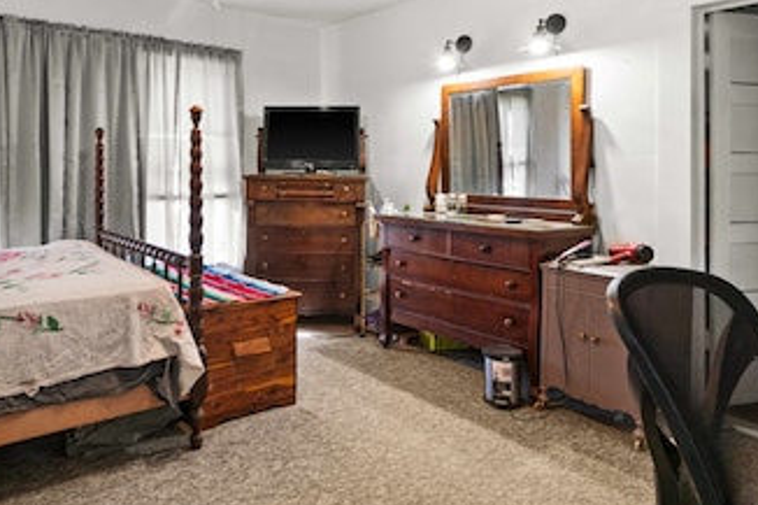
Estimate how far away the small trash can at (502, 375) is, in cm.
327.3
